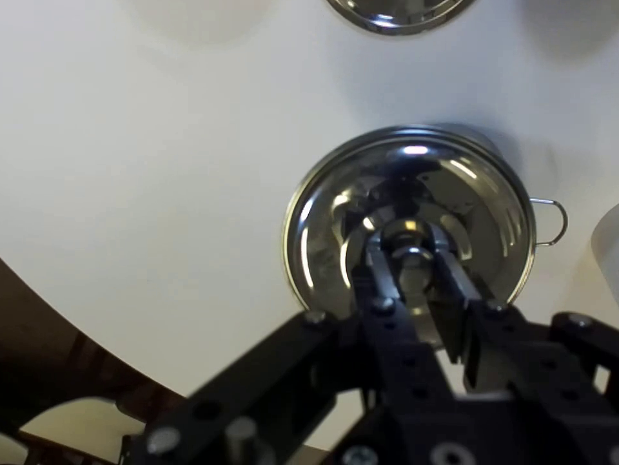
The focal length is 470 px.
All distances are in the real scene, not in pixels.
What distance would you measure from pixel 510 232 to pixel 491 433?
11.6 cm

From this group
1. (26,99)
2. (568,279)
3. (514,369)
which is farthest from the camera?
(568,279)

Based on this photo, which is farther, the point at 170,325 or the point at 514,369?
the point at 170,325

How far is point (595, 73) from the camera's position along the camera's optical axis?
0.873ft

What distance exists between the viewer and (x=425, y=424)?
0.08 m

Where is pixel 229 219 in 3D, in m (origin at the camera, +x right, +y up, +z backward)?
(-0.063, 0.010, -0.378)

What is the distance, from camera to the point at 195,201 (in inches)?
14.62

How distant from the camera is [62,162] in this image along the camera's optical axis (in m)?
0.37

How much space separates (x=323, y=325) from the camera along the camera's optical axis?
0.384 feet

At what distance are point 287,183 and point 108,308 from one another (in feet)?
0.80

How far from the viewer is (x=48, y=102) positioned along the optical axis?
1.108 feet

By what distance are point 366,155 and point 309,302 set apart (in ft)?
0.22

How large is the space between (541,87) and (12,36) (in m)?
0.33

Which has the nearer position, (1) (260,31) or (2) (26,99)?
(1) (260,31)

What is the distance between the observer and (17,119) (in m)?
0.35

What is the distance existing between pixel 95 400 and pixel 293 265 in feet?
4.23

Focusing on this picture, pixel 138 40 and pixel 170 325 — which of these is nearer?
pixel 138 40

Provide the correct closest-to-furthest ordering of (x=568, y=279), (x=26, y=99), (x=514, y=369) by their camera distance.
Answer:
(x=514, y=369) < (x=26, y=99) < (x=568, y=279)

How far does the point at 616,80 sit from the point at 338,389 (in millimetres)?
255

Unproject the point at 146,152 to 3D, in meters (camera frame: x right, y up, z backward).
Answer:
(-0.119, 0.058, -0.350)

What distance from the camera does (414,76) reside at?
28.5 centimetres

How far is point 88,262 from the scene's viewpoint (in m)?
0.43

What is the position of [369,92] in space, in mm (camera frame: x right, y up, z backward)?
(38, 88, -295)
